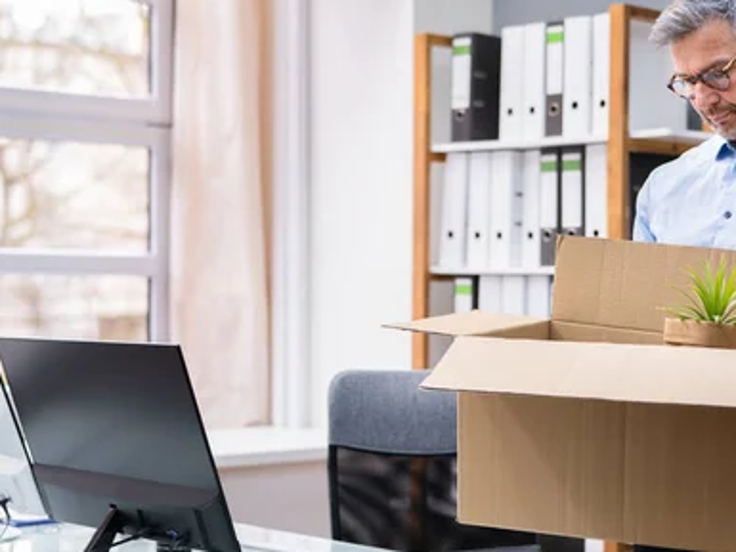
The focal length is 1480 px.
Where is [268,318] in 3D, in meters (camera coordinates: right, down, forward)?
(-0.31, 0.13, 4.60)

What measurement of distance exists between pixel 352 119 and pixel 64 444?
7.29 ft

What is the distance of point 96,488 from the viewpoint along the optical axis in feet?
7.54

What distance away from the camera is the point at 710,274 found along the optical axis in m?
1.90

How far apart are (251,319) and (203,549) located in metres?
2.33

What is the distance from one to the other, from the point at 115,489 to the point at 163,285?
7.65 feet

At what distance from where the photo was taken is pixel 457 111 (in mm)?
4011

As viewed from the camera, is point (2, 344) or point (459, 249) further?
point (459, 249)

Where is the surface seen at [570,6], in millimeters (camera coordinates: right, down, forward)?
(575, -765, 4198)

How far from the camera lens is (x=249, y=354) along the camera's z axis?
14.8 ft

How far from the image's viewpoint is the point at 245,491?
3.96 metres

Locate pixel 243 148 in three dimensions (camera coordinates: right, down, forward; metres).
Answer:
(-0.37, -0.38, 4.48)

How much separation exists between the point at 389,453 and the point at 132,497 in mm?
696

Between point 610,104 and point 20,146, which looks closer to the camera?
point 610,104

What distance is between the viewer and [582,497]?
1.95 metres

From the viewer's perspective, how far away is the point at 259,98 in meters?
4.60

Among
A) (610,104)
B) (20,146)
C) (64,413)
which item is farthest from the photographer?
(20,146)

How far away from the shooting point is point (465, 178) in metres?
4.02

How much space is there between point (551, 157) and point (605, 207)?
223mm

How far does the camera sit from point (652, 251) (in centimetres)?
198

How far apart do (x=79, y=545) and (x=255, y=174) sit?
2052 mm

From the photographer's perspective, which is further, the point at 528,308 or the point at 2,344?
the point at 528,308

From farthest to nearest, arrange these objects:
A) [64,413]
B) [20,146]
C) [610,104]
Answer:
[20,146]
[610,104]
[64,413]
